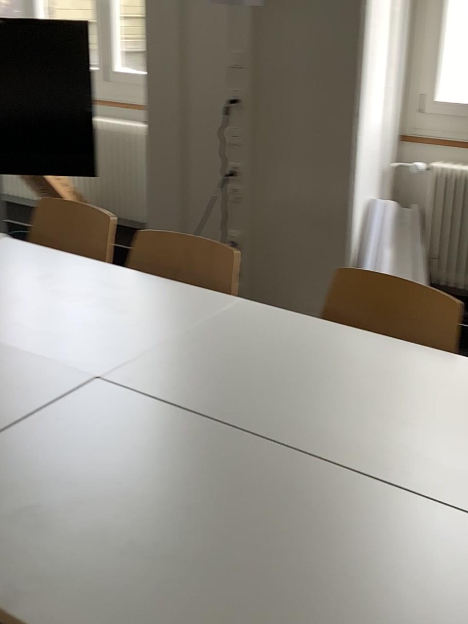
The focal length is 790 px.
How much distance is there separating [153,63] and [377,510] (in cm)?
298

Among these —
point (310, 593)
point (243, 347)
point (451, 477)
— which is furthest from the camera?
point (243, 347)

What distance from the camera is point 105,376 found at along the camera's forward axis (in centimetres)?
185

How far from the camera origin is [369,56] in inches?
134

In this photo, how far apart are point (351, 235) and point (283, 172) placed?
0.44 meters

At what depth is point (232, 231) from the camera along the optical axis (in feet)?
12.8

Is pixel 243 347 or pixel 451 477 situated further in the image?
pixel 243 347

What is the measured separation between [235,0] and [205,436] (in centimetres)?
243

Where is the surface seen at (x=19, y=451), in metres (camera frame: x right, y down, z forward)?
(-0.41, 0.26, 1.55)

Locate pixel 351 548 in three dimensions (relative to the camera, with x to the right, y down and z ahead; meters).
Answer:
(0.19, 0.38, 1.31)

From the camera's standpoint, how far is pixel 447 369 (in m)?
1.89

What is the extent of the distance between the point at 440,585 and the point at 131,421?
70 centimetres

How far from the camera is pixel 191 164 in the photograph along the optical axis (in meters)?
3.97

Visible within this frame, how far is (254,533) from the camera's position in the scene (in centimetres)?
135

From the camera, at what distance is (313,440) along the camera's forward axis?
5.29ft

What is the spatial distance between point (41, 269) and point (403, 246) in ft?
6.41

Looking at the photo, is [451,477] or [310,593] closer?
[310,593]

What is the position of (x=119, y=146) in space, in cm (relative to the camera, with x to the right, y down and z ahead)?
(-67, -98, 463)

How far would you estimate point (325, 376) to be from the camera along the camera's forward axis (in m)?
1.87

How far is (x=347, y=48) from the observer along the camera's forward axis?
3339mm

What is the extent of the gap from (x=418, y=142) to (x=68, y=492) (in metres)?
2.91

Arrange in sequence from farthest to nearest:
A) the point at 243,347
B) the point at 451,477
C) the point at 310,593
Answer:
the point at 243,347, the point at 451,477, the point at 310,593
